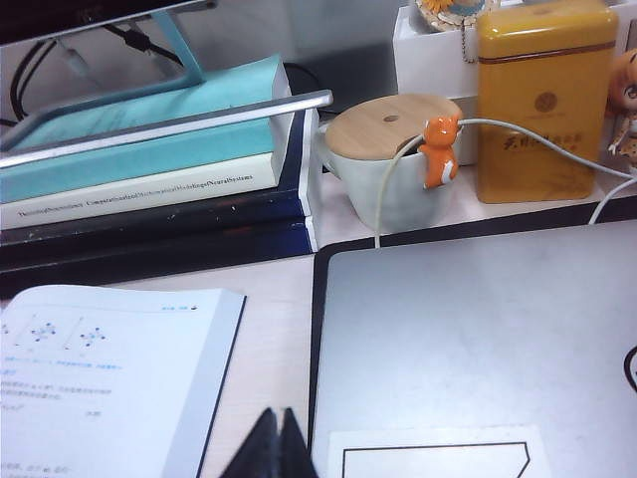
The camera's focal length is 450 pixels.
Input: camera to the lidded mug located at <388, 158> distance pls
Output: Around 30.9 centimetres.
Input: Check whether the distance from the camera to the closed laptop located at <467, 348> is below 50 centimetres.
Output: Yes.
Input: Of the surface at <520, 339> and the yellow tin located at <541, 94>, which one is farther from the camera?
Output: The yellow tin located at <541, 94>.
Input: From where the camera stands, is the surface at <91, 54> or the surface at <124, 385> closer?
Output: The surface at <124, 385>.
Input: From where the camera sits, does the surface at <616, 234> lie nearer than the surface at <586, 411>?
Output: No.
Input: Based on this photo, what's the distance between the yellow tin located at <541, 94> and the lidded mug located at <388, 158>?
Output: Around 11.3 centimetres.
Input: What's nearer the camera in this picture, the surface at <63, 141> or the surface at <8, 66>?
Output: The surface at <63, 141>.
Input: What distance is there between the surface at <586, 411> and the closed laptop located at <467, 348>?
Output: Around 5.7 centimetres.
